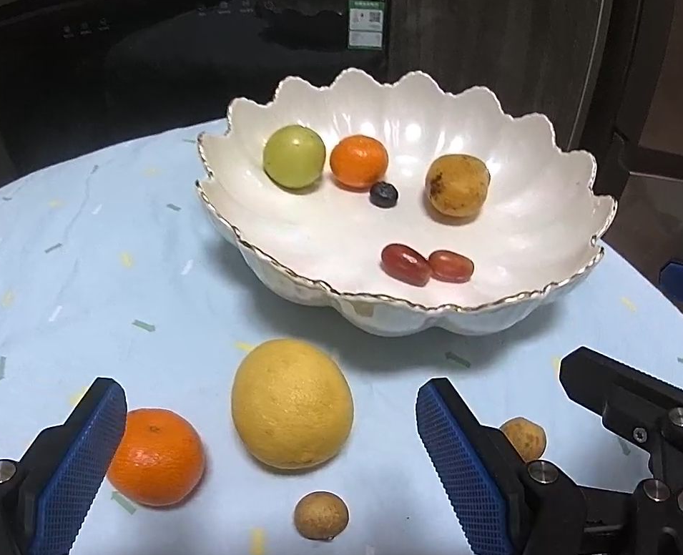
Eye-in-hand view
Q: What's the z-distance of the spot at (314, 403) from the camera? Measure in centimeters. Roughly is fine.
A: 17
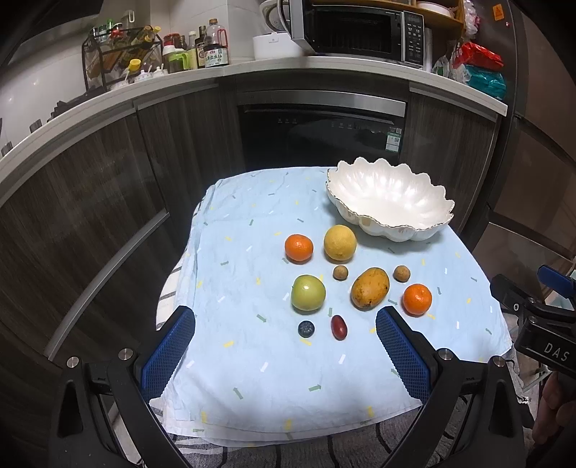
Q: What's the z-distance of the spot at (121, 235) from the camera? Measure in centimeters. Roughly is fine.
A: 47
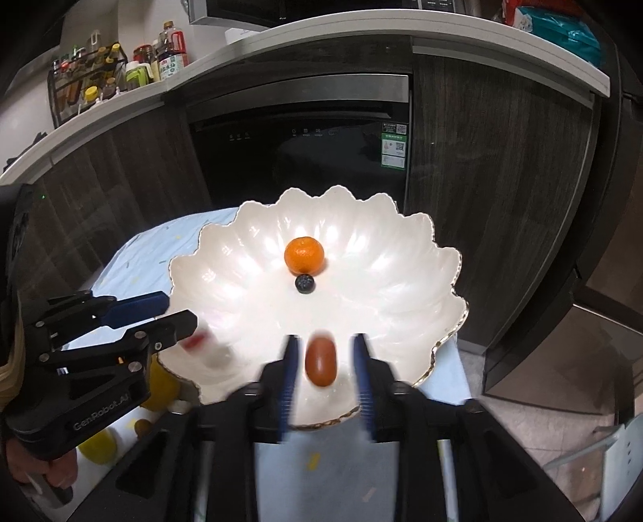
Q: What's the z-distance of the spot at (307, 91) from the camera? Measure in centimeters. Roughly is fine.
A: 36
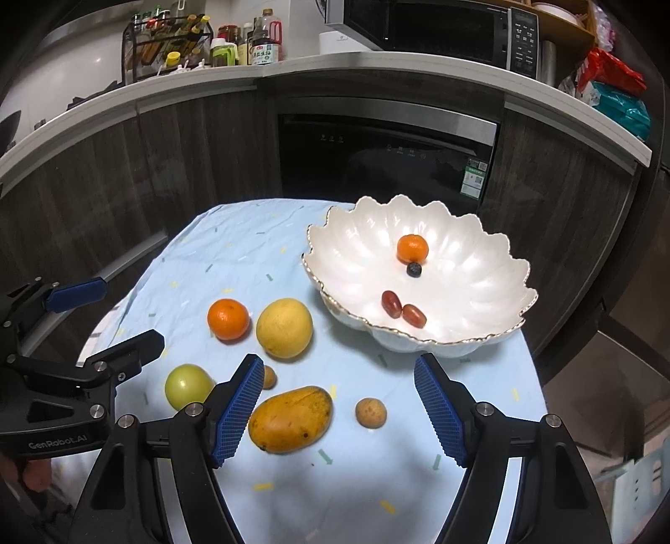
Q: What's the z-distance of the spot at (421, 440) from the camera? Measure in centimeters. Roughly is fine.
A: 19
